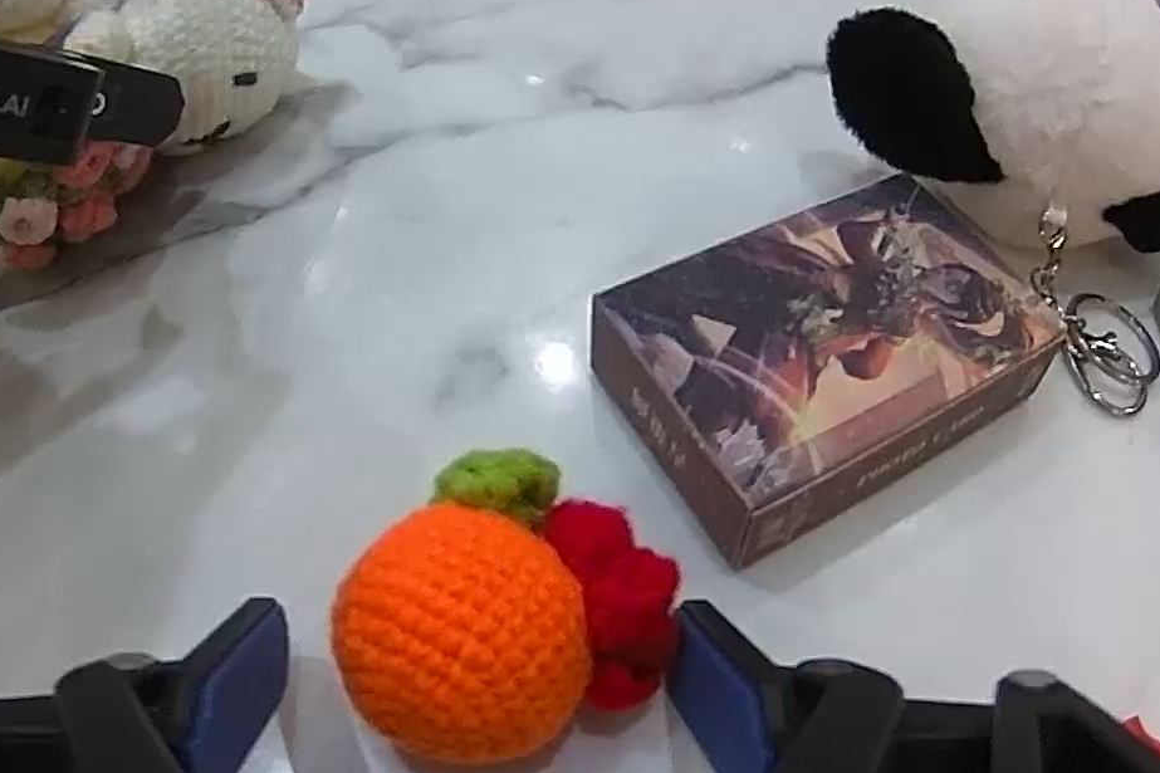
Compare the depth of the black-and-white plush at column 1043, row 86 and the crocheted orange at column 464, row 652. Which is farther? Tell me briefly. The black-and-white plush is further.
What would you say the width of the crocheted orange at column 464, row 652 is? Roughly is fine. Tell me briefly. About 4 centimeters.
